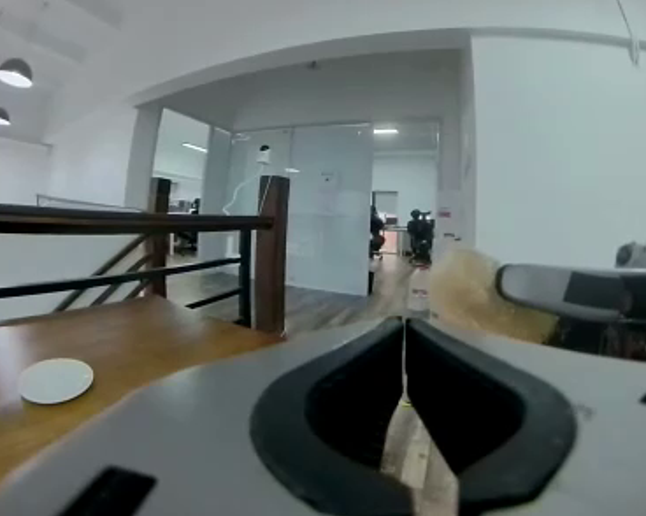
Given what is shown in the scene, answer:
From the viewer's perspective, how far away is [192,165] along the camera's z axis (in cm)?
403.9

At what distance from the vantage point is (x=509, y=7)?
802 mm

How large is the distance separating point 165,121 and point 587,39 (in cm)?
483.9

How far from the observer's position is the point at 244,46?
1.652m

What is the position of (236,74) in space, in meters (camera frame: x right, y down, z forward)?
(-0.825, -1.473, 1.933)

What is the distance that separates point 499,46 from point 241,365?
5.723 ft

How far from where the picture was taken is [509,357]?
73 mm

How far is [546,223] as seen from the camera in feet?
3.332

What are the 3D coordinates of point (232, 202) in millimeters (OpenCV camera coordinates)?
(-1442, -818, 4211)

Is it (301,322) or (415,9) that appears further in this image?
(301,322)

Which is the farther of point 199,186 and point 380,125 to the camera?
point 199,186

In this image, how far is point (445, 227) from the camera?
2468mm

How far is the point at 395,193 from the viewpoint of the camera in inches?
140.66

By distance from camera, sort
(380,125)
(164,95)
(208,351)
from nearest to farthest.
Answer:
(208,351) → (164,95) → (380,125)

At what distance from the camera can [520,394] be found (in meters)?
0.054

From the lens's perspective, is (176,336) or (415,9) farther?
(415,9)

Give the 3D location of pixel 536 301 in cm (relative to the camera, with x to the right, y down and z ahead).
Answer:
(12.9, 3.5, 13.5)

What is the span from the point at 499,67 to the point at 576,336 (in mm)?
1553

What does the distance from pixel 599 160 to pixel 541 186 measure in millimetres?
379

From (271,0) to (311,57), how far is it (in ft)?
2.181

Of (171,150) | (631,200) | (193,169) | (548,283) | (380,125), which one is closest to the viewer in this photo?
(548,283)

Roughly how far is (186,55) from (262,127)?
1926mm

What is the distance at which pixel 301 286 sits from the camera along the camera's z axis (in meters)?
4.097
